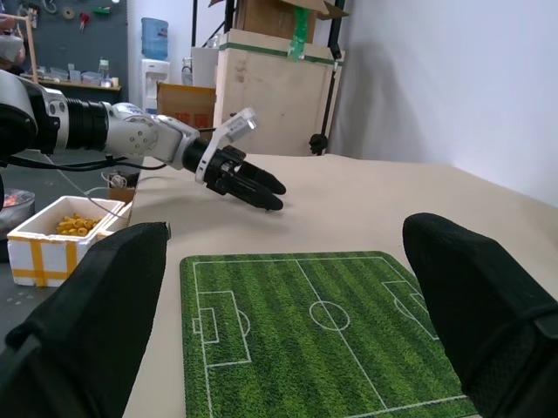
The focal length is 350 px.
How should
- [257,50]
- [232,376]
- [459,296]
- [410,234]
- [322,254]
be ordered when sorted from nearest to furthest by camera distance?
1. [459,296]
2. [410,234]
3. [232,376]
4. [322,254]
5. [257,50]

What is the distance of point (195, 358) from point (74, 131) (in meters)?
0.296

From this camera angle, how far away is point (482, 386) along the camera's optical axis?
0.225ft

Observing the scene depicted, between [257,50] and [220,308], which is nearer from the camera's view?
[220,308]

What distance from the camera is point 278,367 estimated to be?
0.743 ft

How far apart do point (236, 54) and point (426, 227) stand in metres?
1.184

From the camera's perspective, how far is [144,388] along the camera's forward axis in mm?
201

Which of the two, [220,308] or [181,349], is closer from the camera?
[181,349]

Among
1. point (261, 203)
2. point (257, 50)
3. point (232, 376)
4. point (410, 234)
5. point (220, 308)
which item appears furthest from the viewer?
point (257, 50)

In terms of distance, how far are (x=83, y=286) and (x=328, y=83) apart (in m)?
1.310

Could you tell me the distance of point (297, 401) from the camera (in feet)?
0.668

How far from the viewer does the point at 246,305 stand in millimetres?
283

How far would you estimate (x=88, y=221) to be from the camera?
150.3 centimetres

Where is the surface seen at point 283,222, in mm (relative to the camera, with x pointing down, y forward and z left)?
(20, 451, -12)

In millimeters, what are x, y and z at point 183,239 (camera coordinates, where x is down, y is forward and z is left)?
(35, 374, 99)

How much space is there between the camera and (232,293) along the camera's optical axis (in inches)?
11.60

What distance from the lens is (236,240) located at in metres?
0.388

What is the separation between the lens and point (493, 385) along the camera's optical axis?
2.60 inches

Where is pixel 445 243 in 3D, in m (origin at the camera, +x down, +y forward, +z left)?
(0.008, 0.080, -0.040)

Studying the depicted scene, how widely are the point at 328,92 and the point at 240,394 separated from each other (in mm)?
1218

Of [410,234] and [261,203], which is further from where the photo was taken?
[261,203]

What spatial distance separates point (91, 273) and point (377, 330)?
255 mm

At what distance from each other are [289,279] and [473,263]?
264 mm
